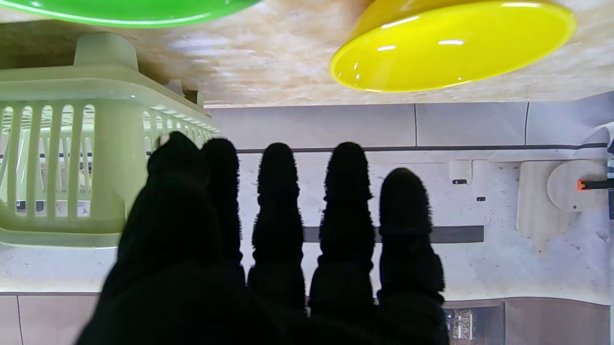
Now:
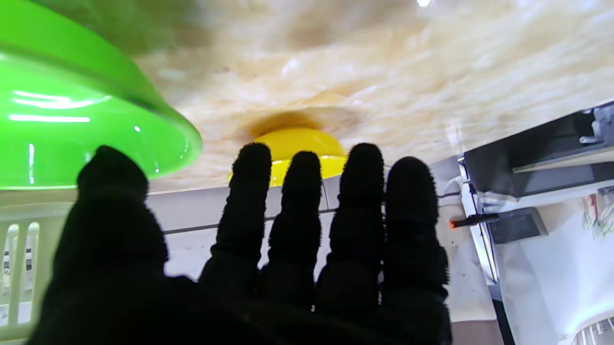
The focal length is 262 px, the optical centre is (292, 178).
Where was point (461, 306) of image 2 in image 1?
[566, 282]
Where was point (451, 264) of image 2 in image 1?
[564, 233]
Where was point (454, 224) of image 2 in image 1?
[584, 185]
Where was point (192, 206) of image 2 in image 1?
[258, 125]
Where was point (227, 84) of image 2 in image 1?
out of view
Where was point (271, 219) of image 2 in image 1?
hidden
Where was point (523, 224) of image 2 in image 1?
out of view
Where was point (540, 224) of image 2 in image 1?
out of view
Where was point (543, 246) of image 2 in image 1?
out of view
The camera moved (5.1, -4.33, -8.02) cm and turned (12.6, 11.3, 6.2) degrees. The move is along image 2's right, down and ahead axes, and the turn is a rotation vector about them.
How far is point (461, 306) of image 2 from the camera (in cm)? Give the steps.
Match in image 1: (566, 282)
Lens distortion: too large to triangulate
Estimated depth ≈ 66.9 cm
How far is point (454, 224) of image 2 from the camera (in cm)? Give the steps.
Match in image 1: (584, 185)
Lens distortion: too large to triangulate
Estimated depth ≈ 69.1 cm
